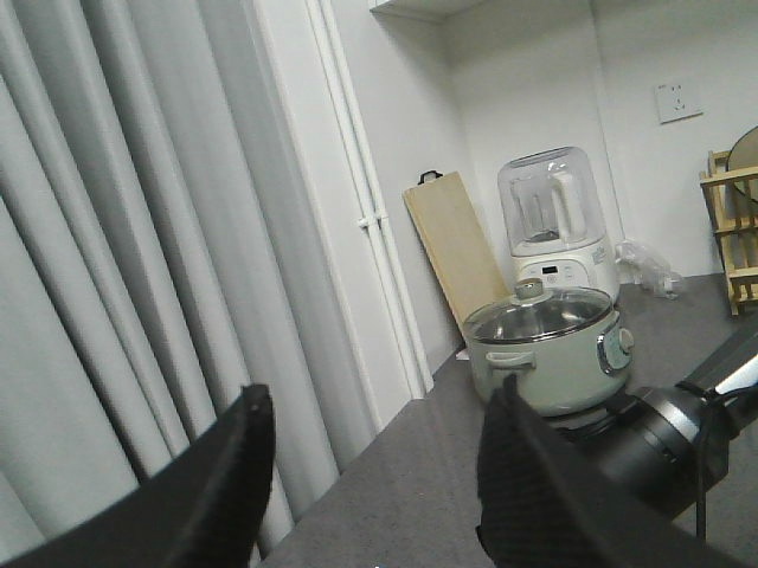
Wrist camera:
width of the green lidded pot - 0.24 metres
distance camera to the blender - 1.27 metres
the wooden board depth from viewpoint - 1.26 metres
the green lidded pot depth estimate - 0.85 metres
